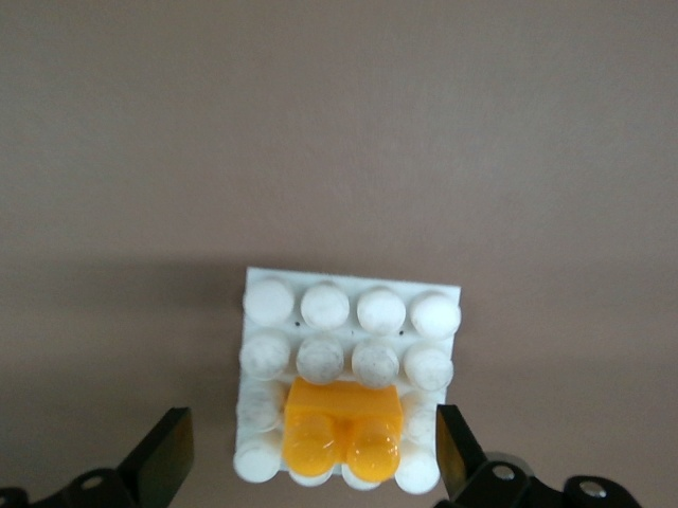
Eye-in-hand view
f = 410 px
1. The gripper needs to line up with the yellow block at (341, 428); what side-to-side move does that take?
right 1.0cm
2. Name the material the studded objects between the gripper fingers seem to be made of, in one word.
Plastic
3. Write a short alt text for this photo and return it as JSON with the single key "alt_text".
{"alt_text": "A yellow toy brick on a white studded base, seen between two black gripper fingers over a plain brownish surface."}
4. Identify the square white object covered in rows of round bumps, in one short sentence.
It is a studded toy building-block baseplate.
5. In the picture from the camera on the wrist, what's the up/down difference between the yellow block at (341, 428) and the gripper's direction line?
down 2.1cm
